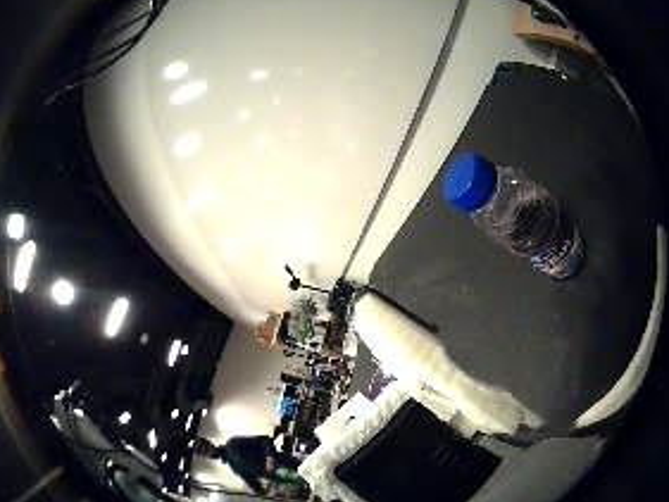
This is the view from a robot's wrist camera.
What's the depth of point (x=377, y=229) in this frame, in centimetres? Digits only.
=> 88.9
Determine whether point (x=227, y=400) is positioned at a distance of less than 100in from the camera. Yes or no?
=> no
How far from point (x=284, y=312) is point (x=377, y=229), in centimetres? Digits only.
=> 207.4
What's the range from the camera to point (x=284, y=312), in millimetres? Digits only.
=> 2470
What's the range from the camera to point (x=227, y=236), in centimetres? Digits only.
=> 136.1
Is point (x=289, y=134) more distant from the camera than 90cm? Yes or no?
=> no
